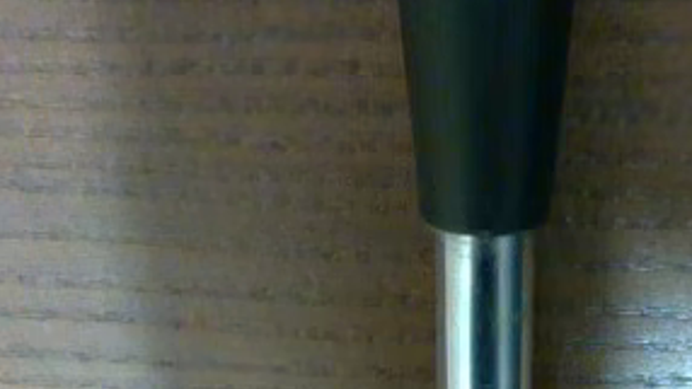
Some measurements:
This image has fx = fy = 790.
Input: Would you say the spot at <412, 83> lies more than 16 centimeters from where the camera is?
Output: no
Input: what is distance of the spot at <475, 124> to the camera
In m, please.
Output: 0.07 meters
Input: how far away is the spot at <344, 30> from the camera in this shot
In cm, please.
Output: 8 centimeters
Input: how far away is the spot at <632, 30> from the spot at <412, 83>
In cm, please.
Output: 2 centimeters
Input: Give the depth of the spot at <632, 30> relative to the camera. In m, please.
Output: 0.07 meters
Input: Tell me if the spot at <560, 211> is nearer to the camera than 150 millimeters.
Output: yes
